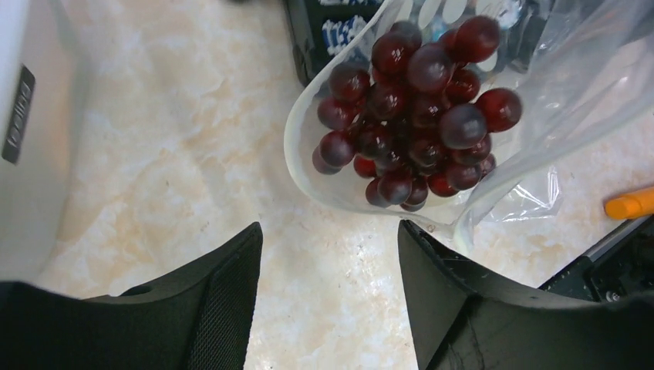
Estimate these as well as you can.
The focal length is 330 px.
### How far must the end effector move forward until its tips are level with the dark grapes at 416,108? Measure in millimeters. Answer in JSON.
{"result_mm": 46}

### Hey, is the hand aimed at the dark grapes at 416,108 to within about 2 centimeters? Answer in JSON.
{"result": false}

